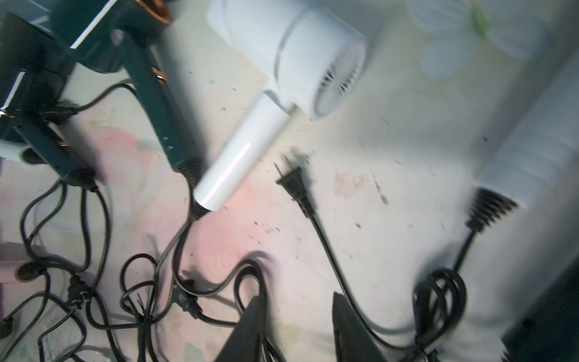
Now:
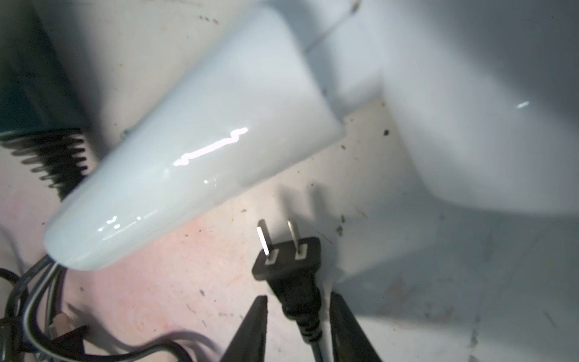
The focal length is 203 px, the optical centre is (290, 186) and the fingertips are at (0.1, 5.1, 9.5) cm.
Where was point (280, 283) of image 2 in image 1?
[287, 184]
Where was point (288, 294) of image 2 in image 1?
[291, 188]
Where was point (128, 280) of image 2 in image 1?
[218, 234]
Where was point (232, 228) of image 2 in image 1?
[265, 181]
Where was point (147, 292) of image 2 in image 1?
[228, 237]
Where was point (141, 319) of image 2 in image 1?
[225, 258]
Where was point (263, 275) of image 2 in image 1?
[279, 182]
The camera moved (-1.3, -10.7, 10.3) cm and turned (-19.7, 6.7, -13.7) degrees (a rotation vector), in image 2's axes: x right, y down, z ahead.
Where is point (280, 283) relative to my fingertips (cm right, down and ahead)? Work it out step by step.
Match in image 1: (287, 184)
Lens distortion: small
Corrected for the turn = (287, 184) rotated by (19.7, -6.7, 13.7) degrees = (272, 108)
Shift in y = 108 − 283 = -175 px
Pixels from centre = 108 − 186 = -78 px
Depth = (focal length × move down − pixels from centre × move ahead) ÷ shift = (203 × (-10.7) − (-78) × 10.3) ÷ (-175) = (-2172.1 − (-803.4)) ÷ (-175) = -1368.7 ÷ (-175) = 7.8 cm
Right of the camera ≈ -0.4 cm
Down from the camera ≈ 3.5 cm
Offset = (right, down, depth) − fingertips = (-0.4, 3.5, 7.8) − (0.1, 5.1, 9.5) = (-0.5, -1.6, -1.7) cm
Between the fingers? no
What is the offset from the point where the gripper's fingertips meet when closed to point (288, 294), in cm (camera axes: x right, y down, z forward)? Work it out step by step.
Match in image 1: (291, 188)
Lens distortion: small
Corrected for the turn = (291, 188) rotated by (19.7, -6.7, 13.7) degrees = (275, 113)
Shift in y = 113 − 294 = -181 px
Pixels from centre = 113 − 186 = -73 px
Depth = (focal length × move down − pixels from centre × move ahead) ÷ shift = (203 × (-10.7) − (-73) × 10.3) ÷ (-181) = (-2172.1 − (-751.9)) ÷ (-181) = -1420.2 ÷ (-181) = 7.8 cm
Right of the camera ≈ -0.1 cm
Down from the camera ≈ 3.9 cm
Offset = (right, down, depth) − fingertips = (-0.1, 3.9, 7.8) − (0.1, 5.1, 9.5) = (-0.2, -1.2, -1.7) cm
Between the fingers? no
